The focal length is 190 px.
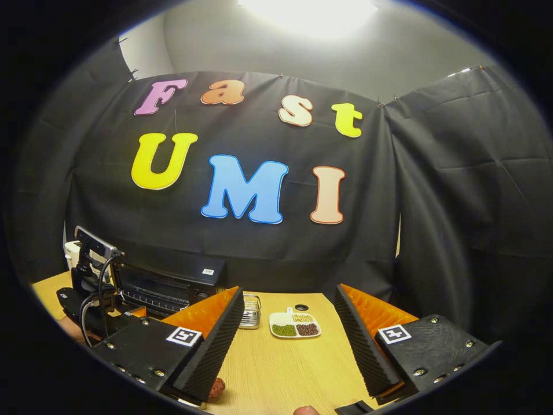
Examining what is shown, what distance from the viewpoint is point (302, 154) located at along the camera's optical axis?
0.829 meters

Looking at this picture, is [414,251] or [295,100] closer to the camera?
[414,251]

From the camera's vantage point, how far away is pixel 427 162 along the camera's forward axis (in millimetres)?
688

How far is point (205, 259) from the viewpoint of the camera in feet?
1.877

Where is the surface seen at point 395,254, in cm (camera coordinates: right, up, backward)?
(59.5, -26.5, -77.1)

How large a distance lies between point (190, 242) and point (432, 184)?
116.2 centimetres

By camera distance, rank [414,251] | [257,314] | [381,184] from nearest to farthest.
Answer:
1. [257,314]
2. [414,251]
3. [381,184]

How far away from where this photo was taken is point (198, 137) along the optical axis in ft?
2.522

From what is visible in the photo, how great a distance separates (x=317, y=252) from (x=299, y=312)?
31.9 centimetres

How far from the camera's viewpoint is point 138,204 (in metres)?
0.689

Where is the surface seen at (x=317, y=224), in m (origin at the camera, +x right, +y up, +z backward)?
(0.177, -0.085, -0.795)

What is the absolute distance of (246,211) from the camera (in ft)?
2.523

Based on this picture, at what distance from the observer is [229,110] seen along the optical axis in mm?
807

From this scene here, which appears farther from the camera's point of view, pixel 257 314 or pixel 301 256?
pixel 301 256

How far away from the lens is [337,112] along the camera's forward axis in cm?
90.4

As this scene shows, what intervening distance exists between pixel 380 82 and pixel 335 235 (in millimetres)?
1477

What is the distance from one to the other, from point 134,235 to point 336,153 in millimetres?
1074
